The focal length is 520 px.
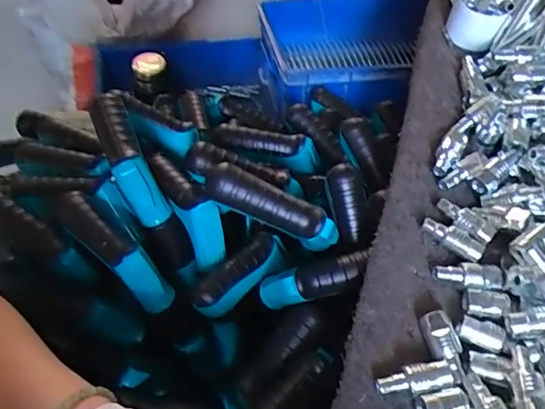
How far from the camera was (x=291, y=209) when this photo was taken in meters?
0.445

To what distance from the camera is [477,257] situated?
0.424 m

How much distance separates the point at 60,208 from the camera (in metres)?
0.498

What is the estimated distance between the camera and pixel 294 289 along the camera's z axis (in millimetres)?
458

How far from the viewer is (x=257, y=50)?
4.093ft

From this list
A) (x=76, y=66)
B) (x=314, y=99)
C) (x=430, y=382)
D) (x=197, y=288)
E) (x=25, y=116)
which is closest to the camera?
(x=430, y=382)

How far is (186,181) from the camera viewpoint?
0.537m

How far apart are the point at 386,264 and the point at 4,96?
51.13 inches

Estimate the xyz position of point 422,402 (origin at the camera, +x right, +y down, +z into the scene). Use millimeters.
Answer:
(102, 135, 357)

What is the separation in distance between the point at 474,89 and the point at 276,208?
0.249m

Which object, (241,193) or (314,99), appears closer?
(241,193)

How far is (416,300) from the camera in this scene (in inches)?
16.36

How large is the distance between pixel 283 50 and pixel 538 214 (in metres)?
0.702

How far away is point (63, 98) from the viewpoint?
1.353 meters

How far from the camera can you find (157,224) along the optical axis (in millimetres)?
517

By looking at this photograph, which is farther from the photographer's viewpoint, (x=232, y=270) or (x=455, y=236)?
(x=232, y=270)

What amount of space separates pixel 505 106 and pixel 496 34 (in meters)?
0.117

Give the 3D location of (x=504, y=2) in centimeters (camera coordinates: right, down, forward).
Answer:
(24.4, -21.2, 55.0)

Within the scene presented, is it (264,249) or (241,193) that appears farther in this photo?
(264,249)

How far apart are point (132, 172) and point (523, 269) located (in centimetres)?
33.3

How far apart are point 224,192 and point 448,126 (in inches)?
9.40

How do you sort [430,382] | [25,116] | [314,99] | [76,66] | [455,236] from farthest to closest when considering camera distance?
[76,66]
[314,99]
[25,116]
[455,236]
[430,382]

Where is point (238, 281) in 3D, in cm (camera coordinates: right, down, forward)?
(-3.2, 7.3, 49.8)
